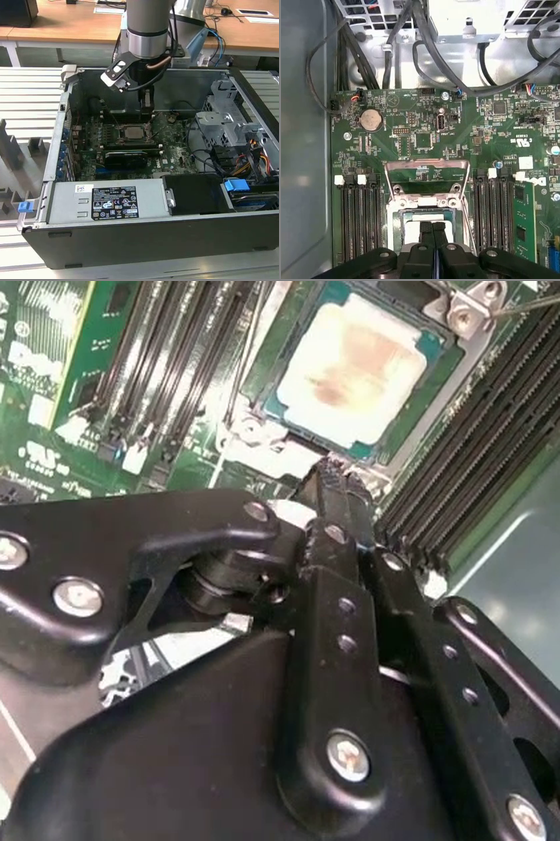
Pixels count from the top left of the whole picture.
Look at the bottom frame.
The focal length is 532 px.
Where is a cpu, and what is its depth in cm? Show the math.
Position in the image: (347, 362)
Edge pixels: (315, 441), (384, 309)
Span in pixels = √((384 - 315)² + (441 - 309)²) = 149 px
Real span ≈ 5.2 cm
Distance from the camera = focal length × real span / span in pixels = 532 × 5.2 / 149 = 18.6 cm
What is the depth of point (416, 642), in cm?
9.4
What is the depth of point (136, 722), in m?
0.060
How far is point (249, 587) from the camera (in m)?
0.111
